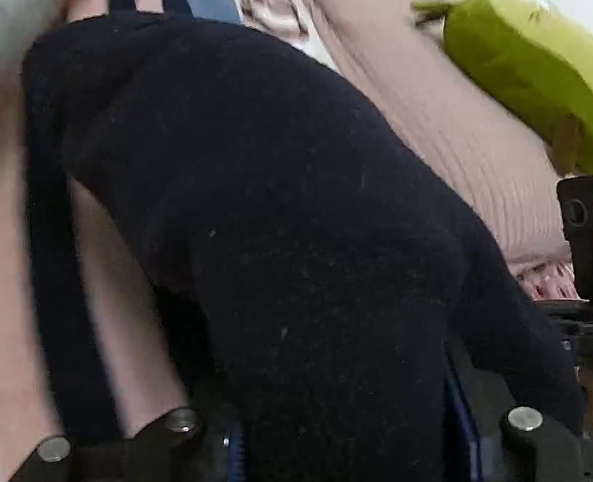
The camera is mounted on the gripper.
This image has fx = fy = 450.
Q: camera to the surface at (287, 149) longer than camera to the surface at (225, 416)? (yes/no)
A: Yes.
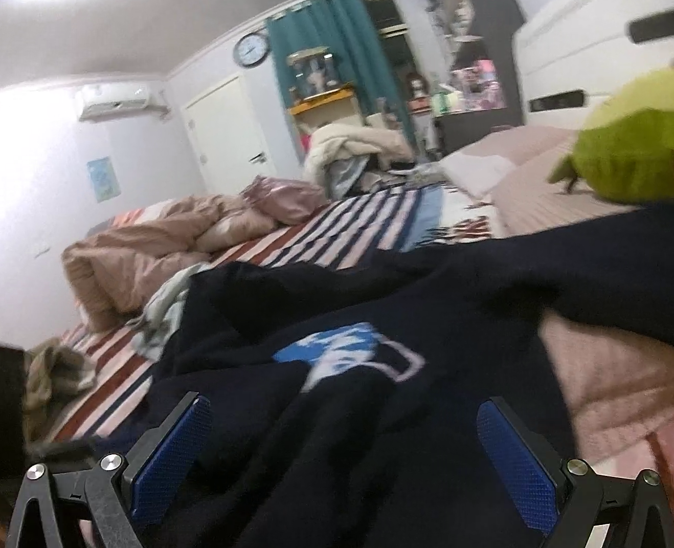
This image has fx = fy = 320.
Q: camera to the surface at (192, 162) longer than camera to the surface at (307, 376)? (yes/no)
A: Yes.
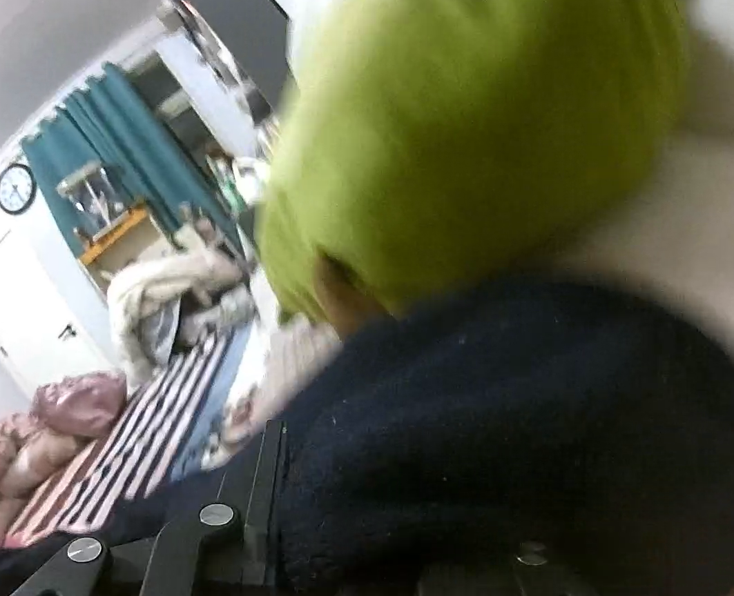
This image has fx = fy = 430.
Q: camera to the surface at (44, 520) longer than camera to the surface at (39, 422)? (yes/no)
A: No.
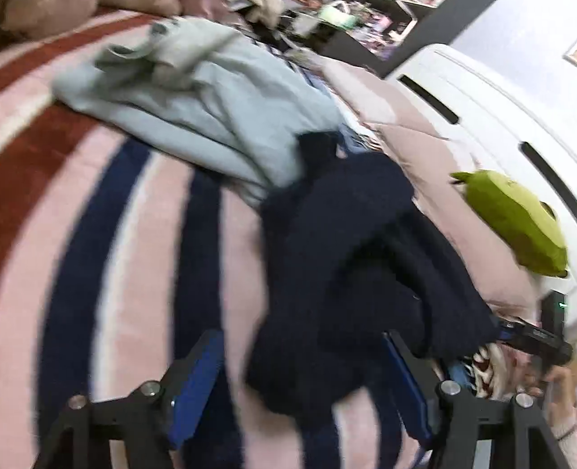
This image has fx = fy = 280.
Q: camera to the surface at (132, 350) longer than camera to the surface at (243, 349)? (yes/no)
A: No.
